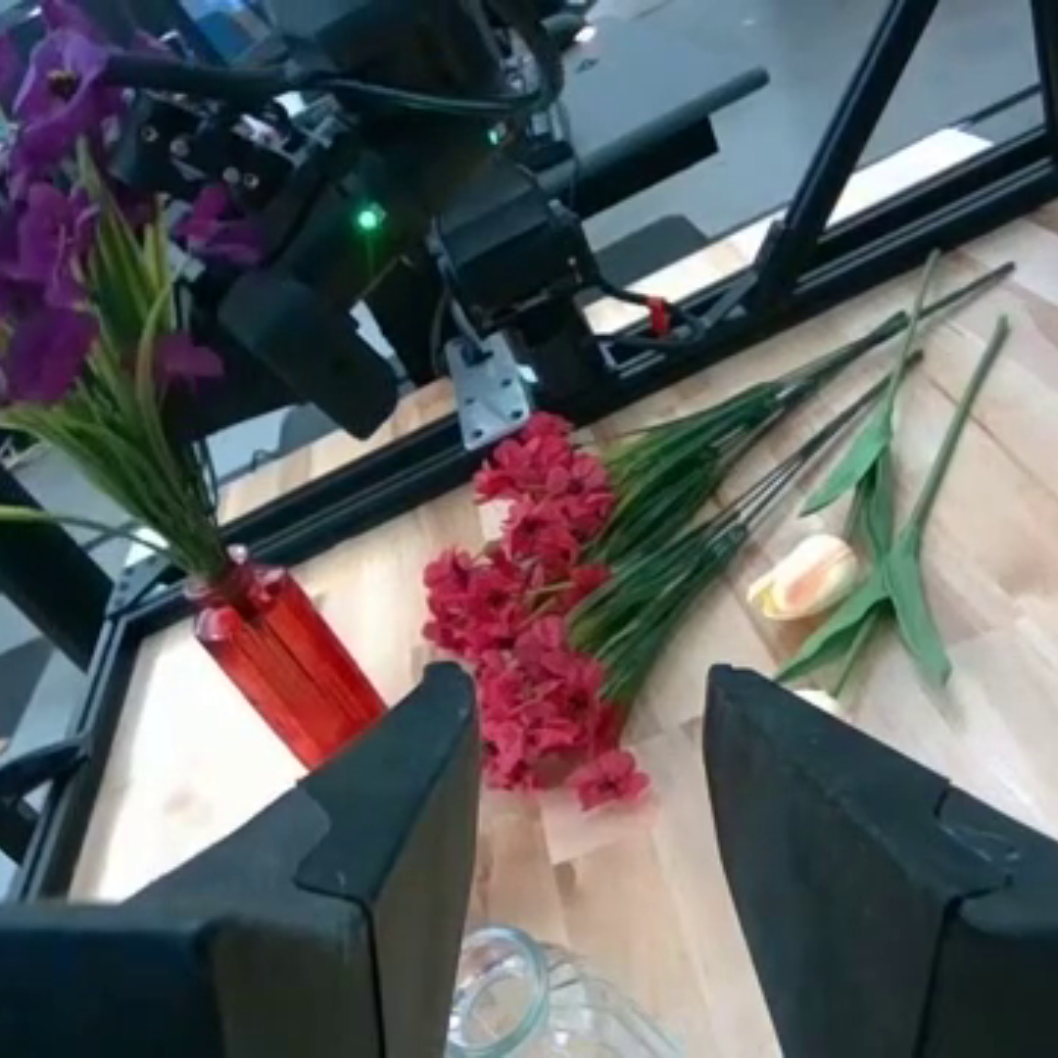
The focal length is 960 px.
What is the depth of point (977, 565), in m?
0.41
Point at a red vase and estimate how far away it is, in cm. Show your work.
Pixel: (268, 636)
Opposite edges: (238, 689), (322, 620)
Size in the image = √((322 - 238)² + (689 - 620)²) = 109 px
Real size ≈ 4.7 cm
Distance = focal length × real size / size in the image = 960 × 4.7 / 109 = 41.4 cm
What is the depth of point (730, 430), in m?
0.55
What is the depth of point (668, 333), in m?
0.64
